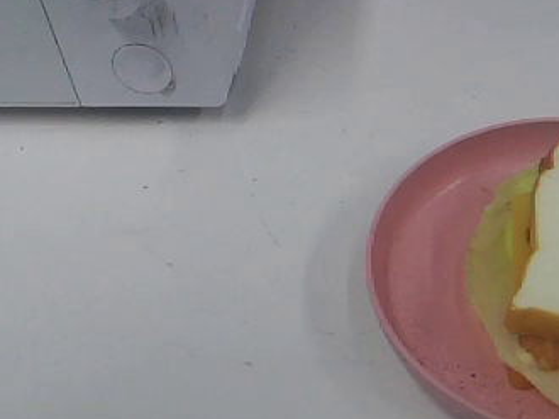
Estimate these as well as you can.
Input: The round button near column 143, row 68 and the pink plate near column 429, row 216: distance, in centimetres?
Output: 19.3 cm
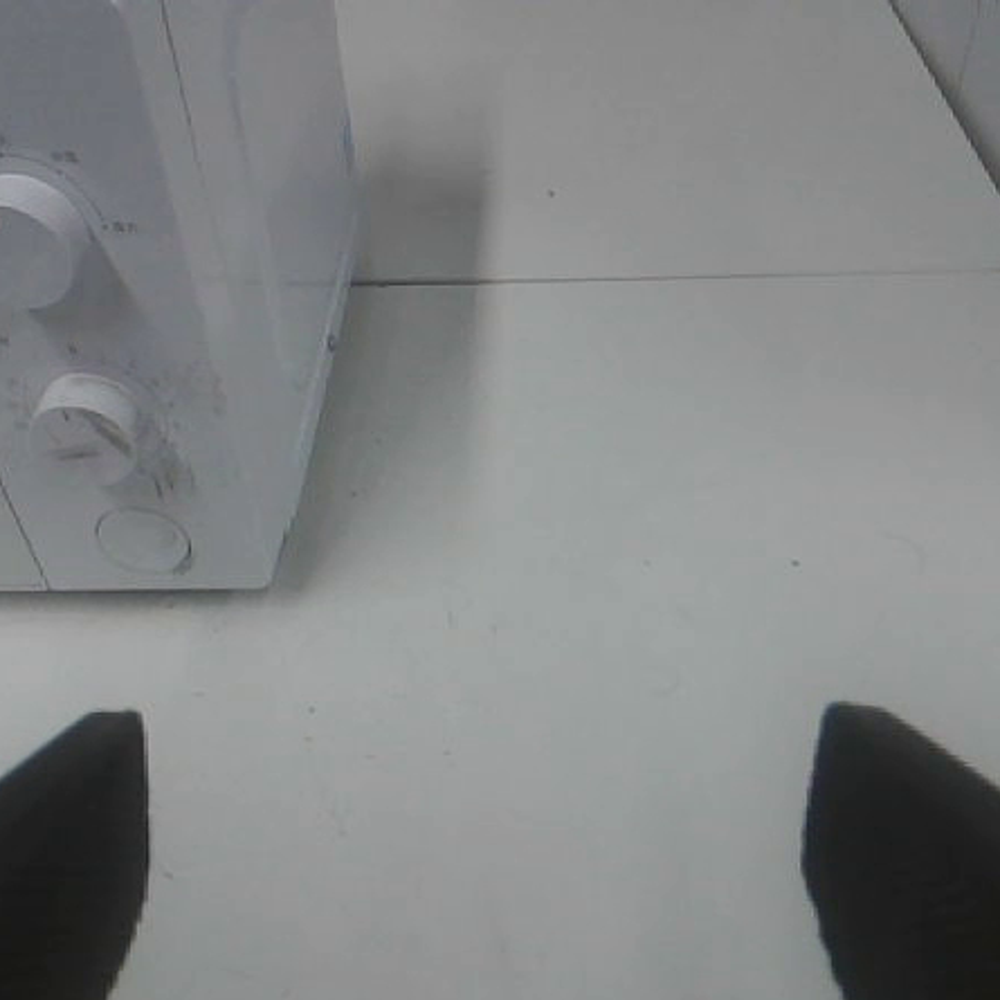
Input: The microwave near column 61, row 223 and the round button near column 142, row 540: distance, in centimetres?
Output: 14.4 cm
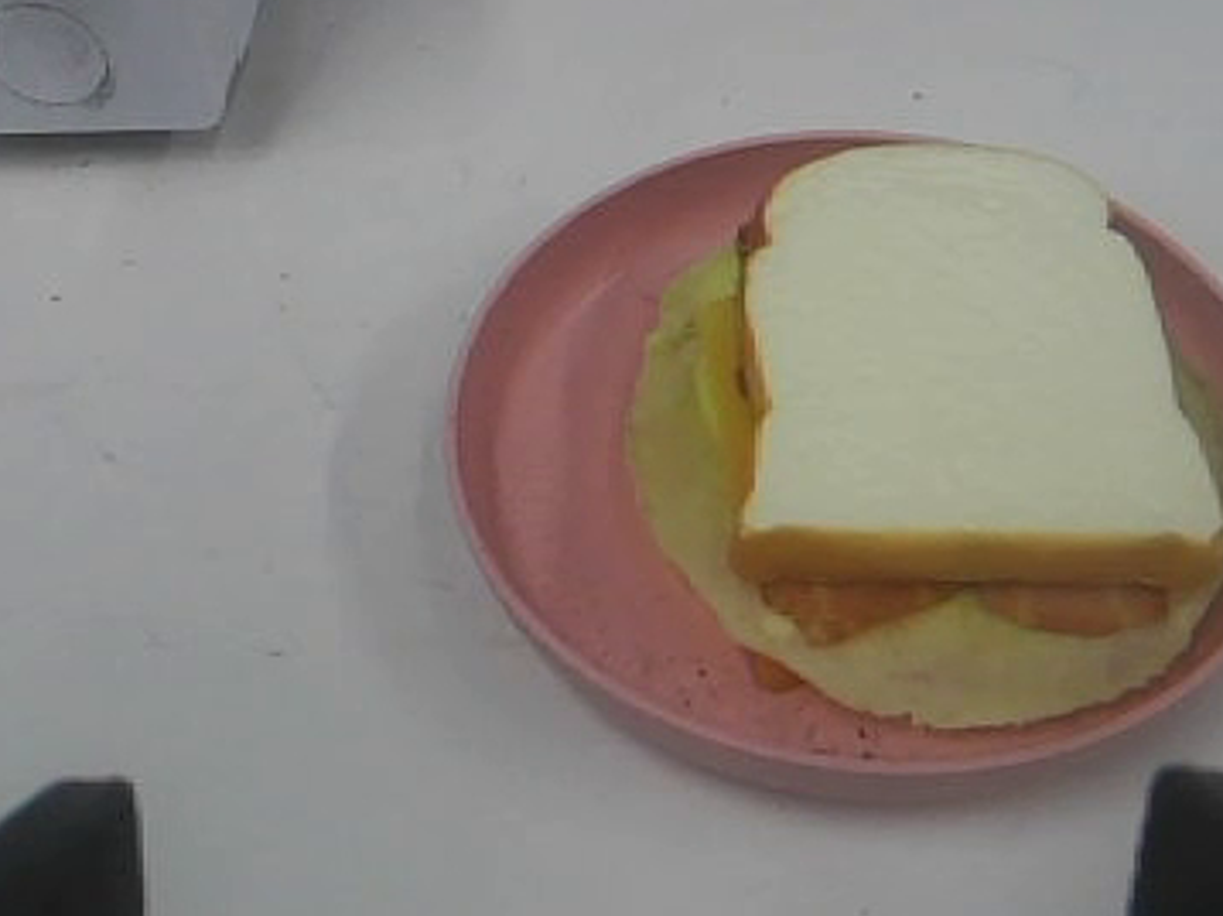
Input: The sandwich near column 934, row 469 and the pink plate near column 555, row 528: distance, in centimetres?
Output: 10.4 cm
